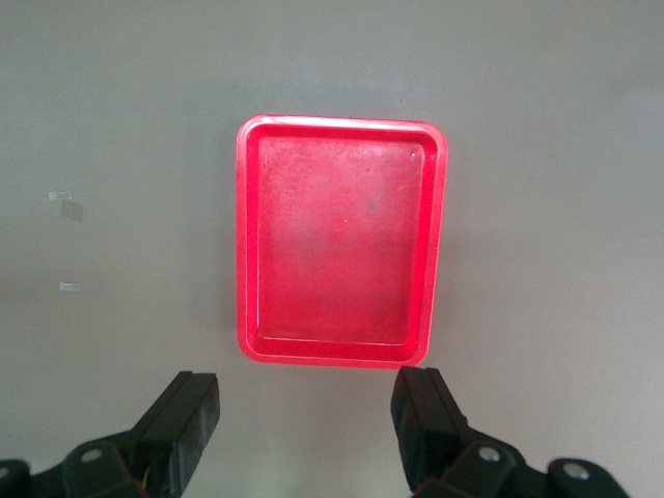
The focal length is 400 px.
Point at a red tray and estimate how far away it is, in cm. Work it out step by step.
Pixel: (339, 196)
Opposite edges: (332, 365), (343, 118)
Span in pixels = √((343 - 332)² + (365 - 118)²) = 247 px
Physical span ≈ 33.1 cm
Distance = focal length × physical span / span in pixels = 400 × 33.1 / 247 = 53.6 cm
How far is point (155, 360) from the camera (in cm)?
59.9
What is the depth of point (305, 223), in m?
0.548
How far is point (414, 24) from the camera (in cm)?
49.3
